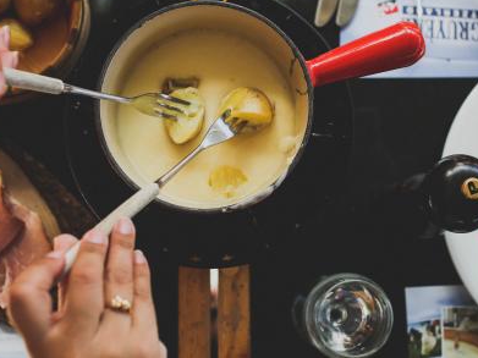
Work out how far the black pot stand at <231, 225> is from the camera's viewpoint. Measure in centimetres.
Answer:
78.6 centimetres.
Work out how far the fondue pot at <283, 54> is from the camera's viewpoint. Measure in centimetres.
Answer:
73.6 centimetres.
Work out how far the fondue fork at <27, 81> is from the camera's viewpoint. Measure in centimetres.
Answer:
64.8 centimetres.
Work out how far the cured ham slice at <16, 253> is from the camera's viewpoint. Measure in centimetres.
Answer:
83.0 centimetres.
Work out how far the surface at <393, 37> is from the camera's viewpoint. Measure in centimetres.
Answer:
68.6 centimetres.
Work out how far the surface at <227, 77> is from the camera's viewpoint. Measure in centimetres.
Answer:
77.2 centimetres.
